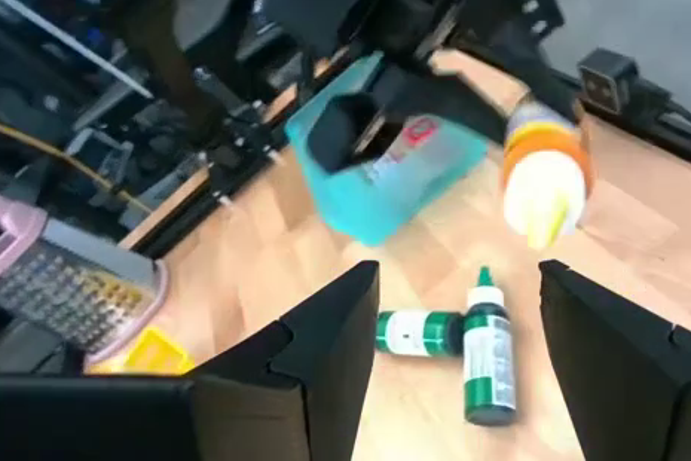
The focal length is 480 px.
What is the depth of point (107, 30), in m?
0.433
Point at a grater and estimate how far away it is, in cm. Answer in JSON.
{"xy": [36, 266], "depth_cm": 60.6}
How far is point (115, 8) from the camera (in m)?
0.428
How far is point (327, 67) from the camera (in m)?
0.799
